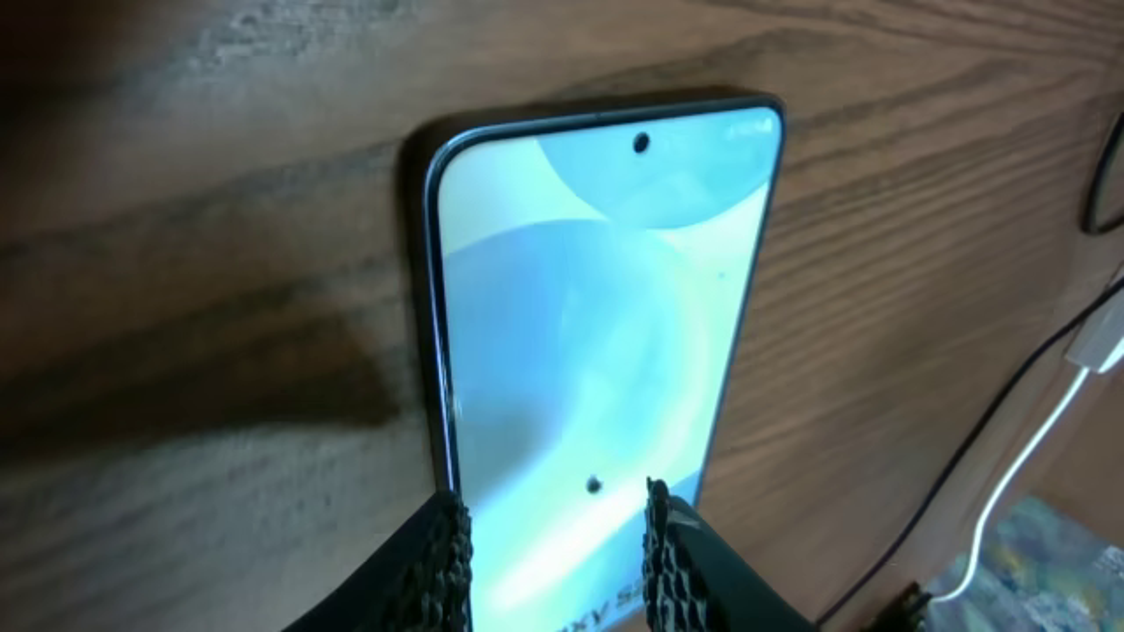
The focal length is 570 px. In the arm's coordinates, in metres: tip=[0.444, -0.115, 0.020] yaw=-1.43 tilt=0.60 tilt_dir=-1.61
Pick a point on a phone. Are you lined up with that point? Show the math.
Phone: at (587, 211)
Spot straight below the gripper: (500, 445)
Gap right in the image ≈ 0.018 m
Gap up in the image ≈ 0.044 m
Image right, in the arm's axes = (cos(yaw), sin(yaw)) = (cos(-1.43), sin(-1.43)) = (0.140, -0.990)
Image up, in the arm's axes = (-sin(yaw), cos(yaw)) = (0.990, 0.140)
Move = gap right × image right + gap up × image up = 0.018 × (0.140, -0.990) + 0.044 × (0.990, 0.140) = (0.046, -0.012) m
Goal = tip + move = (0.444, -0.115) + (0.046, -0.012) = (0.490, -0.127) m
Distance to move = √(0.046² + (-0.012)²) = 0.048 m
Lined up (within 0.02 m)? 0.048 ≥ 0.02, so no
